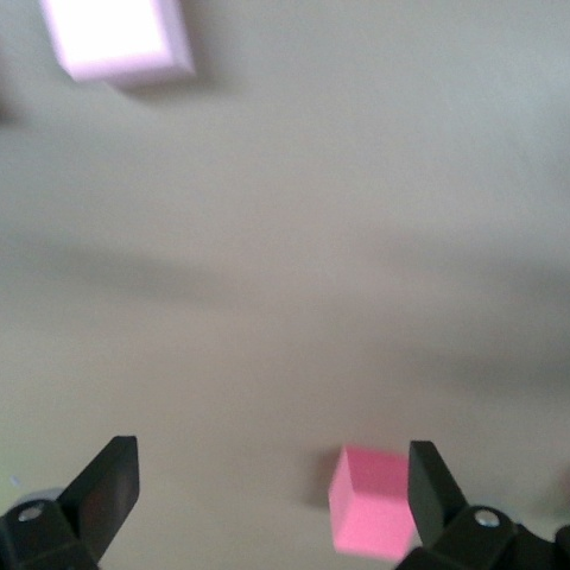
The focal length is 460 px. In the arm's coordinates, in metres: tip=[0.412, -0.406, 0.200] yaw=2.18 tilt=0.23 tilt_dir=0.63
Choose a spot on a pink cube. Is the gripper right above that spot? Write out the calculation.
Pink cube: pixel (121, 42)
Where the gripper would land: (288, 285)
Offset right in the picture ~ -0.086 m
Offset up in the picture ~ 0.162 m
Picture right, in the arm's axes = (cos(yaw), sin(yaw)) = (cos(2.18), sin(2.18)) = (-0.572, 0.820)
Picture up, in the arm's axes = (-sin(yaw), cos(yaw)) = (-0.820, -0.572)
Move = offset right * picture right + offset up * picture up = -0.086 * (-0.572, 0.820) + 0.162 * (-0.820, -0.572) = (-0.084, -0.163) m
New position = tip + move = (0.412, -0.406) + (-0.084, -0.163) = (0.328, -0.569) m
Distance to move = sqrt((-0.084)**2 + (-0.163)**2) = 0.183 m
Lined up (within 0.02 m)? 0.183 >= 0.02, so no
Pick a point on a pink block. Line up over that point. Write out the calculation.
Pink block: pixel (372, 519)
Where the gripper would land: (288, 285)
Offset right in the picture ~ 0.064 m
Offset up in the picture ~ -0.183 m
Picture right, in the arm's axes = (cos(yaw), sin(yaw)) = (cos(2.18), sin(2.18)) = (-0.572, 0.820)
Picture up, in the arm's axes = (-sin(yaw), cos(yaw)) = (-0.820, -0.572)
Move = offset right * picture right + offset up * picture up = 0.064 * (-0.572, 0.820) + (-0.183) * (-0.820, -0.572) = (0.113, 0.157) m
New position = tip + move = (0.412, -0.406) + (0.113, 0.157) = (0.525, -0.249) m
Distance to move = sqrt(0.113**2 + 0.157**2) = 0.193 m
Already lined up (within 0.02 m)? 0.193 >= 0.02, so no
